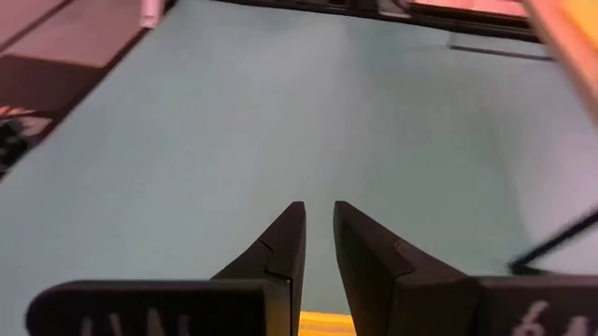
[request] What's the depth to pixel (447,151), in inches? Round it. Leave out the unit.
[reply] 15
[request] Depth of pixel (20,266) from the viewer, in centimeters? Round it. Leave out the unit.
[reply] 27
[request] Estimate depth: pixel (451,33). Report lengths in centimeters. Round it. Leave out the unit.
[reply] 56
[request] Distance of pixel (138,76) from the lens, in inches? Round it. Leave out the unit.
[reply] 18
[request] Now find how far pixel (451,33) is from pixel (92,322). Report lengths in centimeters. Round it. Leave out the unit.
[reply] 66
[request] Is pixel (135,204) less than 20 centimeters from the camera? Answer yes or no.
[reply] No.
